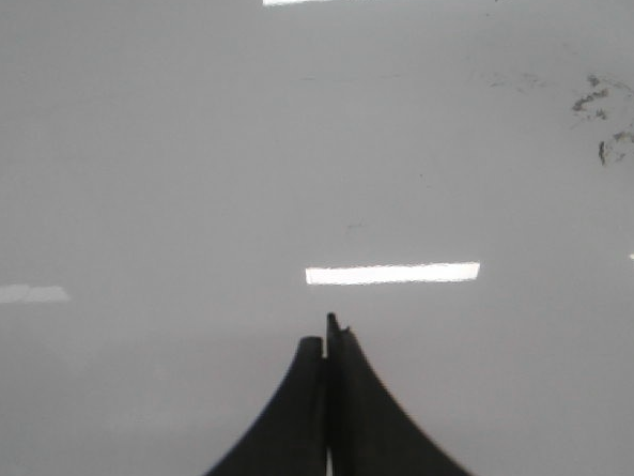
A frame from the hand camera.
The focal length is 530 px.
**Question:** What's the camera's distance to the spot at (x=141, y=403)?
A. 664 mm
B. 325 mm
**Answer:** B

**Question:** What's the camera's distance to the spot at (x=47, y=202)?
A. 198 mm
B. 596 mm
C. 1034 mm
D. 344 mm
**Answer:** D

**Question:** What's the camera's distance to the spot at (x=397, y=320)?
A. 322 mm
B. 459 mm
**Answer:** A

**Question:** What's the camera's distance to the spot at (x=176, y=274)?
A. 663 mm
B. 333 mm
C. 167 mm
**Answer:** B

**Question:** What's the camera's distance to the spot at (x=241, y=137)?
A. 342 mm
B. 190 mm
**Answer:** A

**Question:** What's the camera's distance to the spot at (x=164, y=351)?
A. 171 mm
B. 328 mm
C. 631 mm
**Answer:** B

